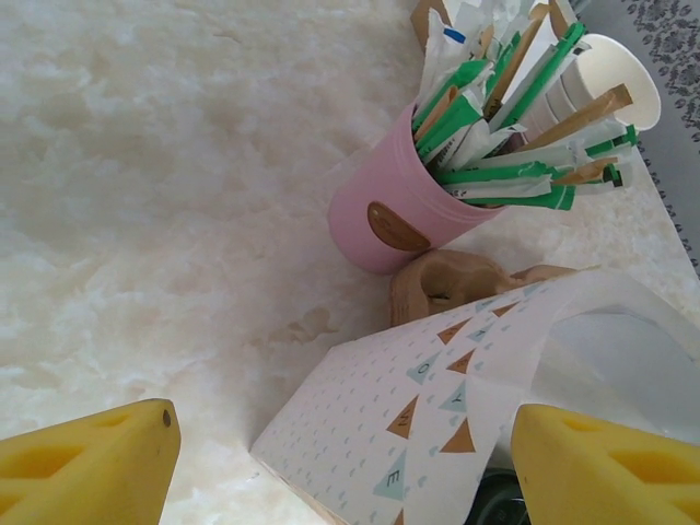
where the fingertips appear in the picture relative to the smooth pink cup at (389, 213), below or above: below
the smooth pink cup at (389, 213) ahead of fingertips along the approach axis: 0.24 meters
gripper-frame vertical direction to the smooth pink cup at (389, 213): down
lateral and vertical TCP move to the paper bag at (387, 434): 0.02 meters right and 0.05 meters down
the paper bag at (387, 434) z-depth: 0.16 meters
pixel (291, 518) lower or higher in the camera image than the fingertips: lower
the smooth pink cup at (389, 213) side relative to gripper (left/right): right
